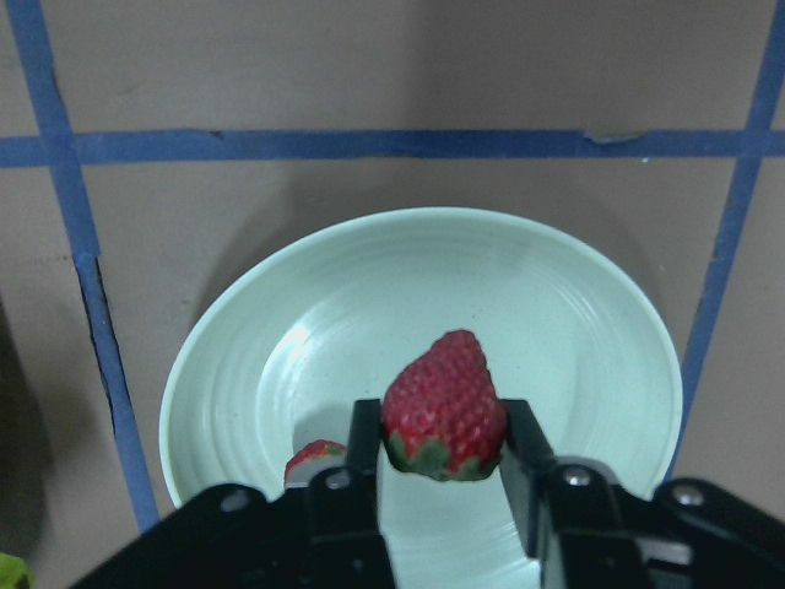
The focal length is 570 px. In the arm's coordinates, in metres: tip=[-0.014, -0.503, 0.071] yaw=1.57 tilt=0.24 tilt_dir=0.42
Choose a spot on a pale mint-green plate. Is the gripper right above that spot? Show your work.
Pale mint-green plate: at (312, 334)
Where the gripper would land: (443, 431)
Error right in the picture ≈ -0.039 m
Error up in the picture ≈ 0.001 m
Picture right, in the arm's axes = (cos(yaw), sin(yaw)) = (cos(1.57), sin(1.57)) = (0.001, 1.000)
Picture up, in the arm's axes = (-sin(yaw), cos(yaw)) = (-1.000, 0.001)
Move = error right × picture right + error up × picture up = -0.039 × (0.001, 1.000) + 0.001 × (-1.000, 0.001) = (-0.001, -0.039) m
New position = tip + move = (-0.014, -0.503) + (-0.001, -0.039) = (-0.015, -0.542) m
Distance to move = √((-0.001)² + (-0.039)²) = 0.039 m
Lined up (within 0.02 m)? 0.039 ≥ 0.02, so no
